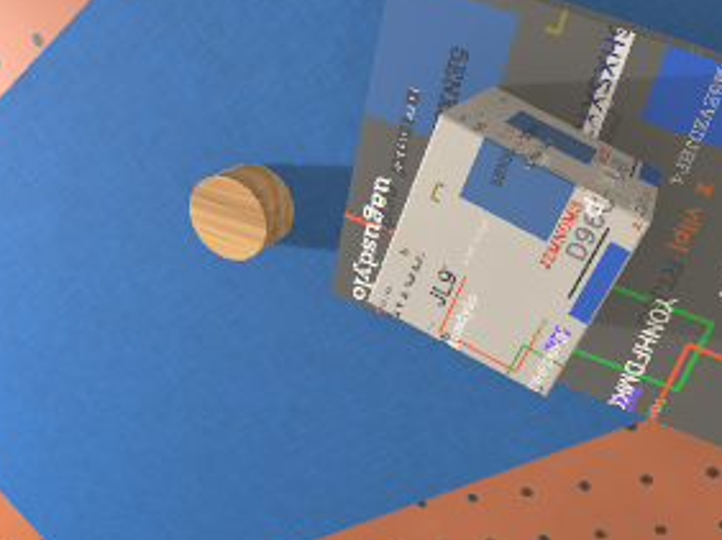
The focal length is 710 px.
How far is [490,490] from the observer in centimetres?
36.7

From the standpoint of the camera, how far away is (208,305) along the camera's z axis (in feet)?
1.310

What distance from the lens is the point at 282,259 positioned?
1.209ft

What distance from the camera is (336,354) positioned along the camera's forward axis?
1.234 feet

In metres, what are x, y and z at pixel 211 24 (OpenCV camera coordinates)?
(-0.062, -0.104, 0.339)

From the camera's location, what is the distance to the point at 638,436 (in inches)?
12.61

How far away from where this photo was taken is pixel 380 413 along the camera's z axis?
378 millimetres

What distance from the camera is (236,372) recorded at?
409 mm

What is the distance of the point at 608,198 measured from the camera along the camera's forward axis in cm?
20.5
